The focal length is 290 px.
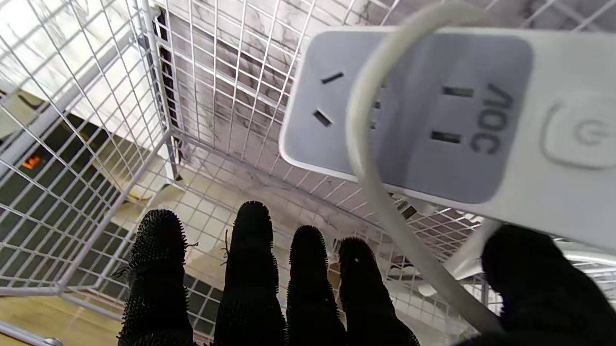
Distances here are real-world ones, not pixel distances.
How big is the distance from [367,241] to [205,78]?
0.293 m

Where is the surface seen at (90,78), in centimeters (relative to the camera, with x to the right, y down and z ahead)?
(-11.3, -5.0, 14.9)

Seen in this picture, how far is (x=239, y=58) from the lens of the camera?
179 mm

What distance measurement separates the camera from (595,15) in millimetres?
92

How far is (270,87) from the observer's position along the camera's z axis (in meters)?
0.194

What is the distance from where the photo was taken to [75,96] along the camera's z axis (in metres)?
0.143

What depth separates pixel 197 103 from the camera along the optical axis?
25.0 cm

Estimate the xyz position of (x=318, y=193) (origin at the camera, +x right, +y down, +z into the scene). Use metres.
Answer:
(0.011, 0.022, 0.307)

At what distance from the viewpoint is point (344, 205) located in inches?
12.11

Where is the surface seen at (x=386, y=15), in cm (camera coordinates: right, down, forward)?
(3.4, -6.9, 12.5)

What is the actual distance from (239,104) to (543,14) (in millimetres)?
186

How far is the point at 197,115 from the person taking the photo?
26.8cm

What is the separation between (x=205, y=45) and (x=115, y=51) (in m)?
0.050

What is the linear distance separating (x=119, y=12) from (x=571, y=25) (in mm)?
237

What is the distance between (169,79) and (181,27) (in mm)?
67

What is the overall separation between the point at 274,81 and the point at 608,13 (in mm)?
157

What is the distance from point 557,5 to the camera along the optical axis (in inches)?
3.80

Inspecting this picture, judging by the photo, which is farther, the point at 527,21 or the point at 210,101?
the point at 210,101

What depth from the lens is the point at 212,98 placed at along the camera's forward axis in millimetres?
234
